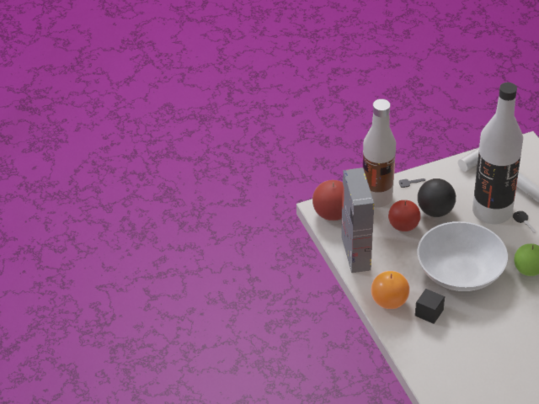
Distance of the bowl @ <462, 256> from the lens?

264 centimetres

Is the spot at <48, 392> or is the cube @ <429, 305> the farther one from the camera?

the spot at <48, 392>

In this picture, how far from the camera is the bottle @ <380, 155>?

264 centimetres

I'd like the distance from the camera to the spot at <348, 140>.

377 centimetres

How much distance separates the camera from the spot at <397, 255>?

265 centimetres

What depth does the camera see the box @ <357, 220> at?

252 centimetres

